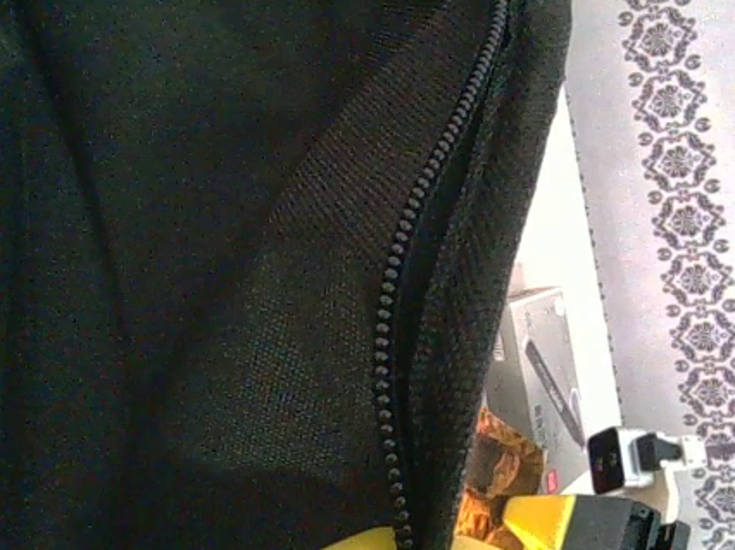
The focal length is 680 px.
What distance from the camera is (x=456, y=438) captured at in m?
0.078

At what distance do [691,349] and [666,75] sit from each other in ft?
0.904

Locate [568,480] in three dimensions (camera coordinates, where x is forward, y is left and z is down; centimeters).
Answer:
(49.2, -15.1, 15.4)

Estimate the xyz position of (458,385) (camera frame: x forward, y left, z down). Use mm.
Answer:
(81, -11, 13)

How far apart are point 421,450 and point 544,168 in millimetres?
546

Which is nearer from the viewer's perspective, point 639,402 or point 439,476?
point 439,476

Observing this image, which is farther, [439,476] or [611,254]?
[611,254]

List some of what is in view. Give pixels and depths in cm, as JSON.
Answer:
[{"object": "zip", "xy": [385, 349], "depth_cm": 8.7}]

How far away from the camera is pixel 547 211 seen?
0.590 metres

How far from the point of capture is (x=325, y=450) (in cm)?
10.4

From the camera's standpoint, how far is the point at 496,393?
18.66 inches

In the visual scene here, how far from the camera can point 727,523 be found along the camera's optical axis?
26.75 inches

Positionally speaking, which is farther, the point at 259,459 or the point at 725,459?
the point at 725,459

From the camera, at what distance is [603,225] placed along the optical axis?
717 millimetres

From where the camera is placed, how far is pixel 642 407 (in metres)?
0.720

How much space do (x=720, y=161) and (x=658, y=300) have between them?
0.498 feet

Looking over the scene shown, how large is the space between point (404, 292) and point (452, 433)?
0.067 ft

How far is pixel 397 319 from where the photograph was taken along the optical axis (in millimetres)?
88
